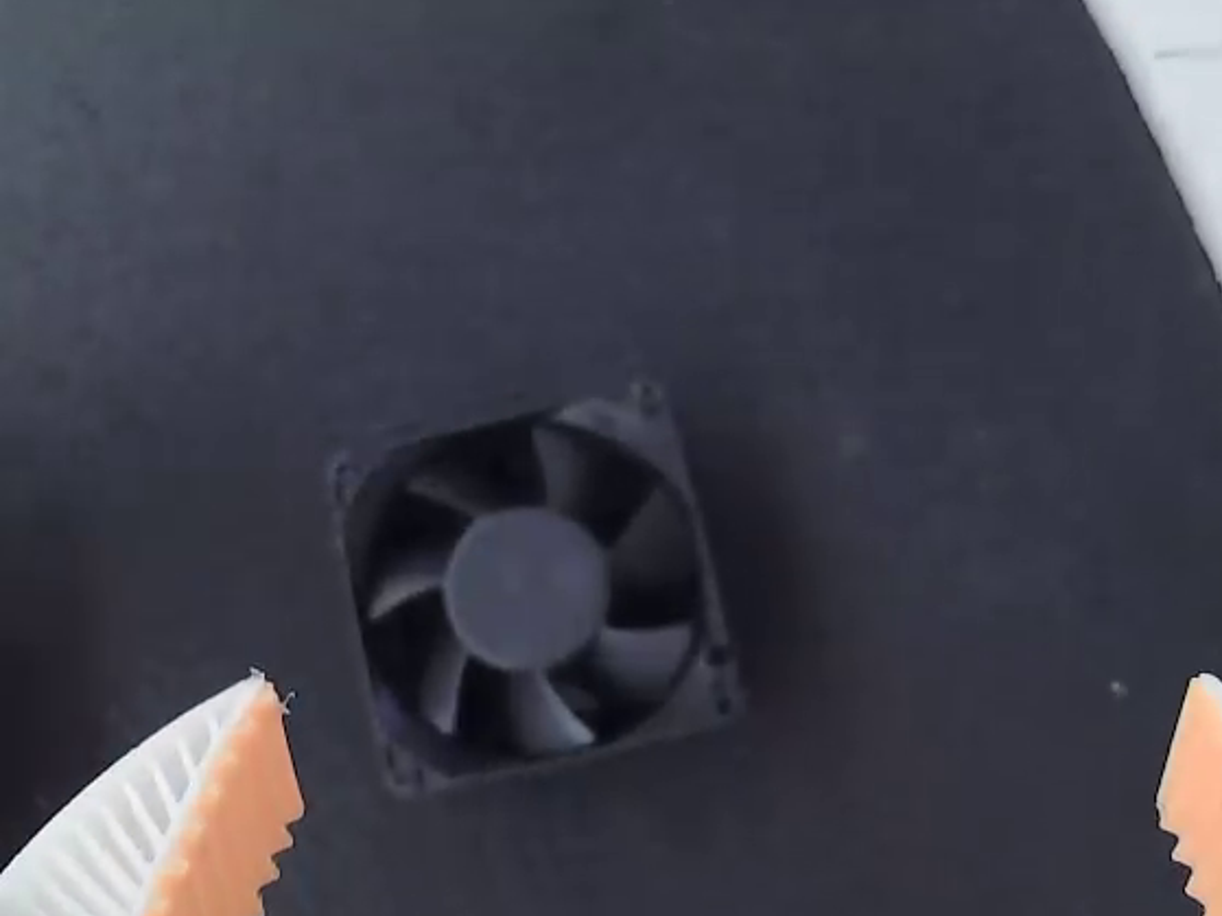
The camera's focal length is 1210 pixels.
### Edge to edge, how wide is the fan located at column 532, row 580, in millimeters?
The fan located at column 532, row 580: about 92 millimeters.

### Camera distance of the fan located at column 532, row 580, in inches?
The fan located at column 532, row 580 sits about 12.0 inches away.

